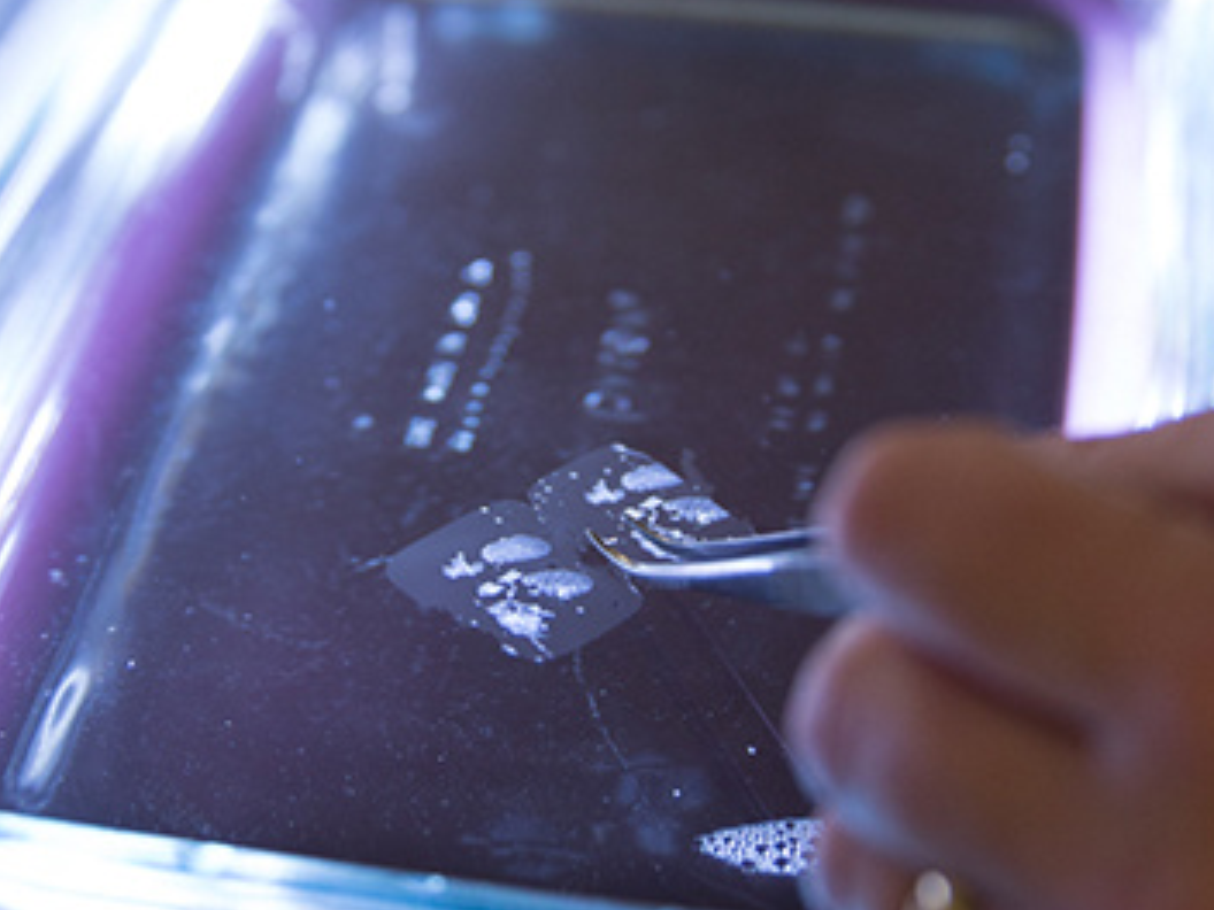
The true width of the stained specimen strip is 2.3 cm.
